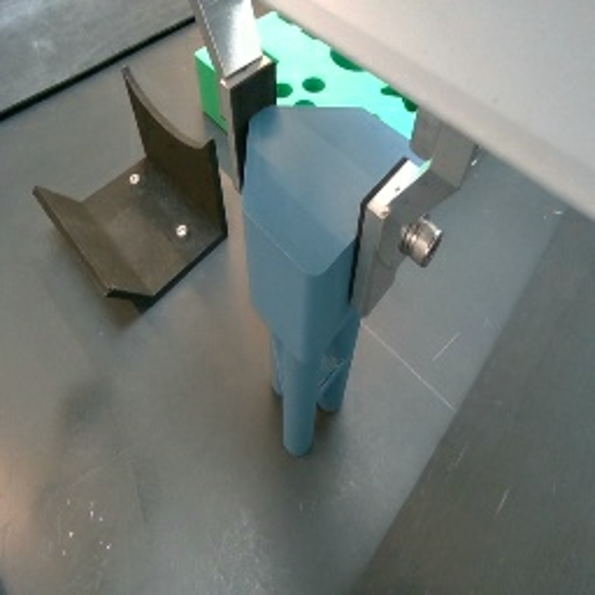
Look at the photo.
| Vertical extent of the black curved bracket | 62 mm |
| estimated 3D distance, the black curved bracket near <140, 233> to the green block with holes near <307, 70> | 197 mm |
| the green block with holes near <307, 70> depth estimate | 353 mm |
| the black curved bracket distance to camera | 313 mm |
